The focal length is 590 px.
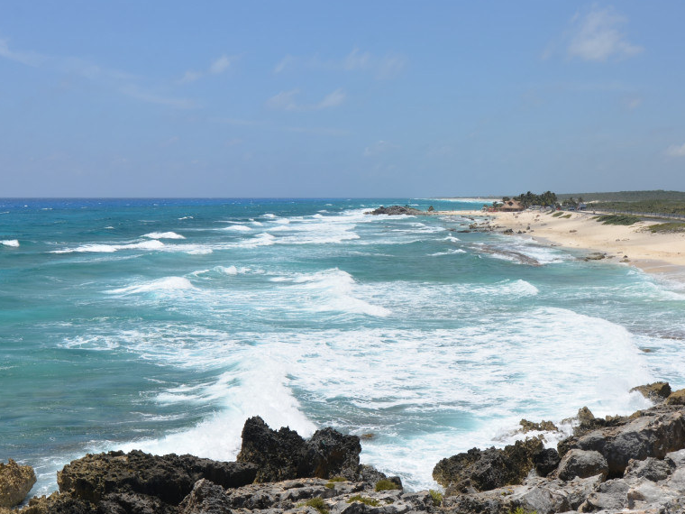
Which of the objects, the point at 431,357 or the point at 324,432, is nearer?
the point at 324,432

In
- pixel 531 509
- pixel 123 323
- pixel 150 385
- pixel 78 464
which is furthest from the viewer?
pixel 123 323

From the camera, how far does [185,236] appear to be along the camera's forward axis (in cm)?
7604

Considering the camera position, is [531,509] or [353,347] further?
[353,347]

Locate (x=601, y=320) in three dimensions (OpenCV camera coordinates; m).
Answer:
(10.94, 2.69, 24.27)

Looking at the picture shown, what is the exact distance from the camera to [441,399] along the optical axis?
52.7 feet

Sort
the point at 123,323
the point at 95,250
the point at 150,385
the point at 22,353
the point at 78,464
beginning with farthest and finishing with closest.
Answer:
the point at 95,250 → the point at 123,323 → the point at 22,353 → the point at 150,385 → the point at 78,464

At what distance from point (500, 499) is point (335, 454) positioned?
370 cm

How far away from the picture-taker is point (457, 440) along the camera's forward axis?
13.3 m

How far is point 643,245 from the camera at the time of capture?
55896 millimetres

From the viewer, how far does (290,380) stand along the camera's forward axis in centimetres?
1778

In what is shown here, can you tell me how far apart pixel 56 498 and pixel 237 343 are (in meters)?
12.6

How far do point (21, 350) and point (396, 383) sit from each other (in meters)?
13.3

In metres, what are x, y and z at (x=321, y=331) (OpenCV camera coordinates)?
(-0.82, 2.97, 23.64)

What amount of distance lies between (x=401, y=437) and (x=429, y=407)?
2.13m

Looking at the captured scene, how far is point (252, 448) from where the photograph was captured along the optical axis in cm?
1114

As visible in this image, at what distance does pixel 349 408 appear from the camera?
15694 millimetres

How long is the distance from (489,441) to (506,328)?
36.8 ft

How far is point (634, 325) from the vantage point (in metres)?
24.1

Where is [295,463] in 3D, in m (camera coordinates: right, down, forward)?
(-0.87, 3.84, 11.09)

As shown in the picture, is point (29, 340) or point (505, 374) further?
point (29, 340)

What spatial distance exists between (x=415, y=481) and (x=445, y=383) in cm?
608

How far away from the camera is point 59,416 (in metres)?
15.2
